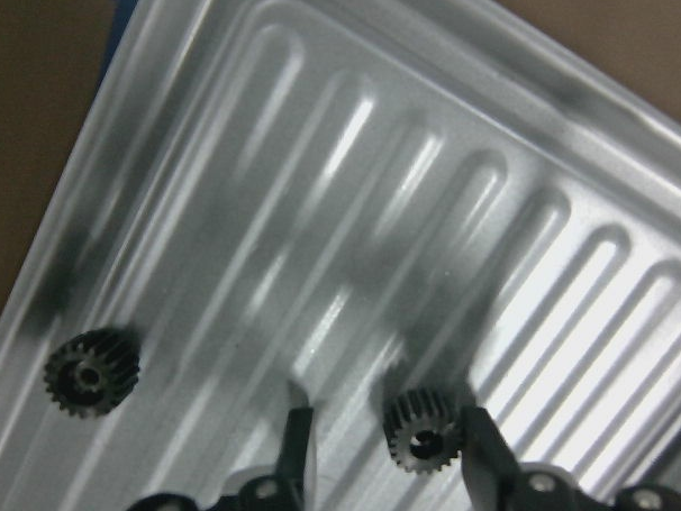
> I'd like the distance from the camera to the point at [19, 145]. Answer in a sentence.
The z-distance from the camera to the point at [19, 145] is 13.4 cm.
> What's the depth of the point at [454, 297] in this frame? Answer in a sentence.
The depth at the point at [454, 297] is 14.3 cm.
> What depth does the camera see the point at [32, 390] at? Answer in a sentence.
Relative to the camera, the point at [32, 390] sits at a depth of 14.9 cm.
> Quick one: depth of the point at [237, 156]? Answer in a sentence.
The camera sees the point at [237, 156] at a depth of 13.3 cm.
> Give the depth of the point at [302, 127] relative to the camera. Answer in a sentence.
From the lens, the point at [302, 127] is about 13.1 cm away.
